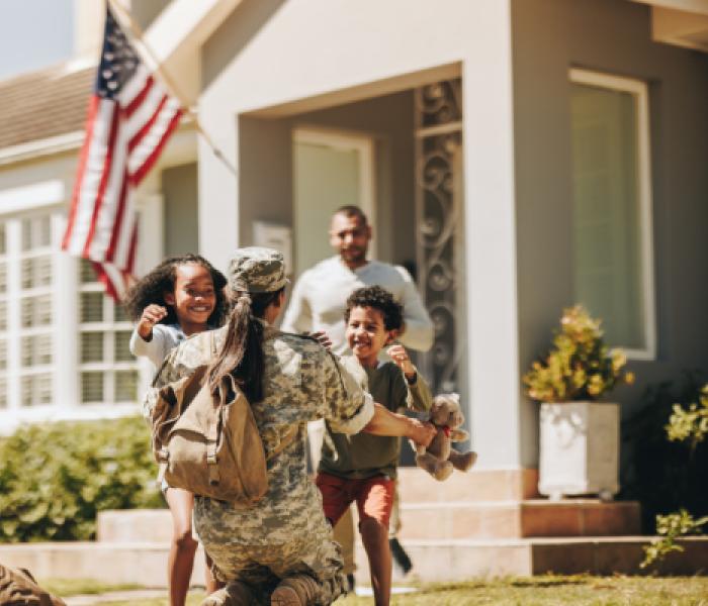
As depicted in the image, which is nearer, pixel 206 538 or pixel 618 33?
pixel 206 538

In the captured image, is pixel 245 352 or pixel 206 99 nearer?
pixel 245 352

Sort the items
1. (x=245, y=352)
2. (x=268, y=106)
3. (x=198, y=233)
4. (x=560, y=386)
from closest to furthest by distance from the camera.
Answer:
(x=245, y=352)
(x=560, y=386)
(x=268, y=106)
(x=198, y=233)

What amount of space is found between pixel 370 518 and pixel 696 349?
6.14 metres

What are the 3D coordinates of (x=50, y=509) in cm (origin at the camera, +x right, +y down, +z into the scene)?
(-233, 159, 1660)

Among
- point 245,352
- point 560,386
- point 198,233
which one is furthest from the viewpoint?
point 198,233

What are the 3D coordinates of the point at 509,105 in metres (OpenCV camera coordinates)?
(0.98, -1.25, 13.66)

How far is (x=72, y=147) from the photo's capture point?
19.7m

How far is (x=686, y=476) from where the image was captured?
1398 cm

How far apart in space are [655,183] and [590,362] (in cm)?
230

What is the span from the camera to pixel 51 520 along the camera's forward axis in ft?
54.4

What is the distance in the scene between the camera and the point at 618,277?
1526 cm

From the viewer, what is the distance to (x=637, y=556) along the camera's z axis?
12844mm

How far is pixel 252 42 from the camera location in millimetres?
16139

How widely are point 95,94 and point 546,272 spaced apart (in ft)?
13.6

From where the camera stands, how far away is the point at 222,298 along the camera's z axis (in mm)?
9917

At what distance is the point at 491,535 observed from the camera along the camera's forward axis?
42.8 feet

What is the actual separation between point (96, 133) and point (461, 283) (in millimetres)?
3066

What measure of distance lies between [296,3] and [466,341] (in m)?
3.07

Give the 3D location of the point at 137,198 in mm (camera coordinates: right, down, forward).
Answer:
(-1999, -964, 19939)

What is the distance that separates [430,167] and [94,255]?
2842 mm

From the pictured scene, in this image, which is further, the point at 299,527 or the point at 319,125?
the point at 319,125

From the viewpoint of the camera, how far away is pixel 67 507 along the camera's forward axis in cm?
1650
